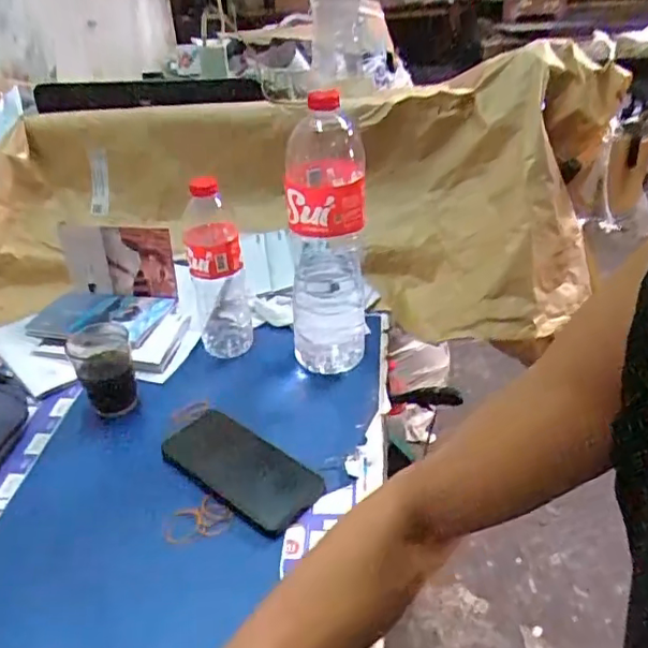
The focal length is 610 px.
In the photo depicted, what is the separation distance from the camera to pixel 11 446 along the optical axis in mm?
647

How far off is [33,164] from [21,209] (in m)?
0.07

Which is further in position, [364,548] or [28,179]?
[28,179]

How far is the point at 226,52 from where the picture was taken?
1.18 metres

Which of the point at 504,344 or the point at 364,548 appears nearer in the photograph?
the point at 364,548

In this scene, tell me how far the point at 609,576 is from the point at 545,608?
0.15m

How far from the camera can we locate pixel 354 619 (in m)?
0.38

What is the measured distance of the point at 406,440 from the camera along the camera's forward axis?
1.66 m

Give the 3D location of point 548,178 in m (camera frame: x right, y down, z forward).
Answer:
(0.287, -0.185, 0.774)

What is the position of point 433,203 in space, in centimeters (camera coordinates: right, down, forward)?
(15.9, -17.4, 87.5)

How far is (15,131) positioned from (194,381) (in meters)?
0.49

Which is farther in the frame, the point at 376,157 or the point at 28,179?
the point at 28,179

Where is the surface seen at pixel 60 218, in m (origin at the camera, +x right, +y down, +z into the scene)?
(-0.413, -0.166, 0.950)

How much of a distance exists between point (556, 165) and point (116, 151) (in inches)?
23.88

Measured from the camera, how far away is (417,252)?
34.06 inches

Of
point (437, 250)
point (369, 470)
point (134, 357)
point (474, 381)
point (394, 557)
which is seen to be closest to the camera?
point (394, 557)

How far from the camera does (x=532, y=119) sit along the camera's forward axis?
778mm

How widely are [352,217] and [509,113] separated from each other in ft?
1.13

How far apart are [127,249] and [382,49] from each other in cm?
76.6

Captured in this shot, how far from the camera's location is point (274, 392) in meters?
0.70

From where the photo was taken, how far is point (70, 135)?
0.90 meters

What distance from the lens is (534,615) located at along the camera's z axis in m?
1.28

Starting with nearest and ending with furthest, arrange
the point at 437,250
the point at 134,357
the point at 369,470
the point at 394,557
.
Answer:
the point at 394,557, the point at 369,470, the point at 134,357, the point at 437,250
